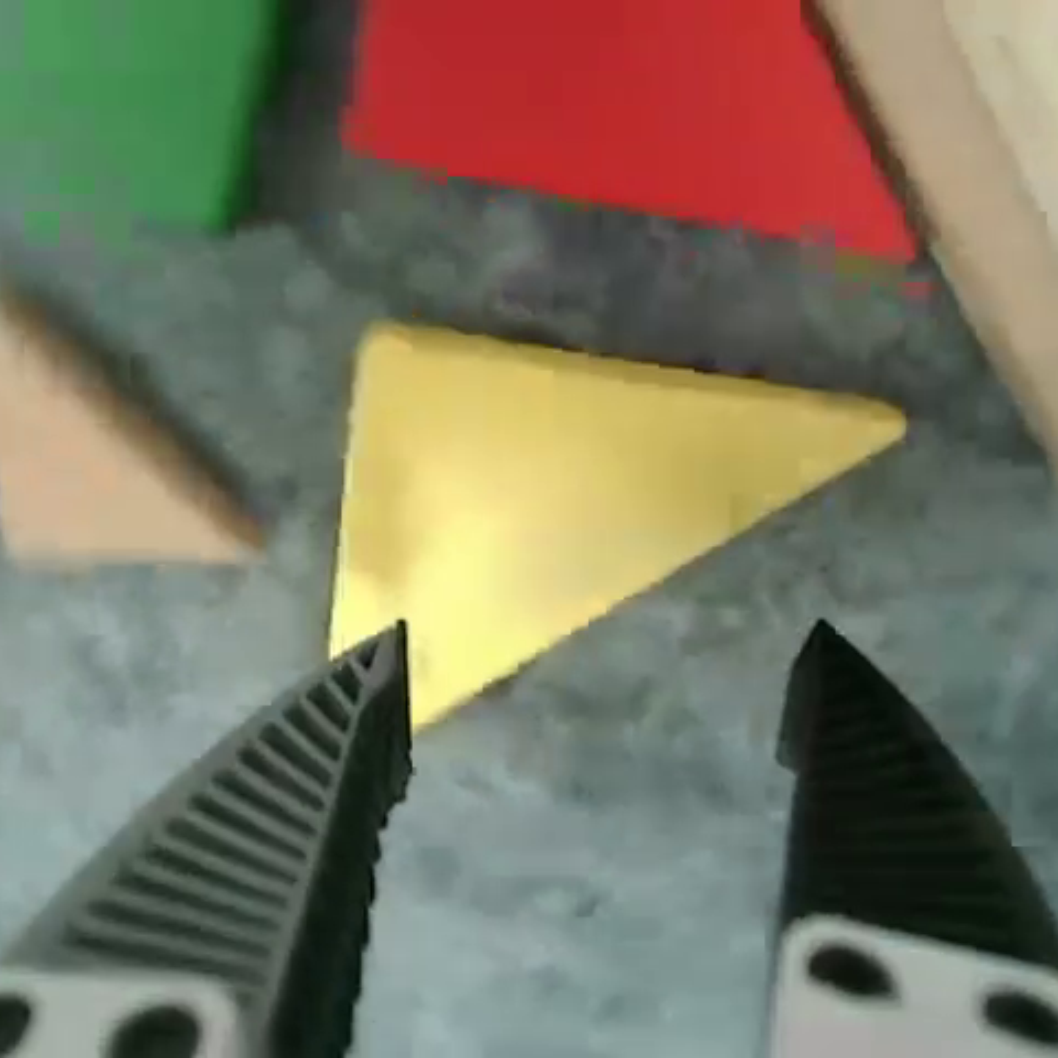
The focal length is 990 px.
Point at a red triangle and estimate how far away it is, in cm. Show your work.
Pixel: (631, 111)
Opposite edges: (361, 39), (862, 132)
Apparent size = √((862 − 361)² + (132 − 39)²) = 510 px
True size ≈ 5.7 cm
Depth = focal length × true size / apparent size = 990 × 5.7 / 510 = 11.1 cm
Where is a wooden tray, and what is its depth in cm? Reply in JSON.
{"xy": [1003, 285], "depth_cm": 11.9}
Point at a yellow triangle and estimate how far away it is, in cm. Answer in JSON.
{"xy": [563, 497], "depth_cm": 13.4}
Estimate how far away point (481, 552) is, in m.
0.137
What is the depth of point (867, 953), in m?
0.074
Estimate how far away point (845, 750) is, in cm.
10.2
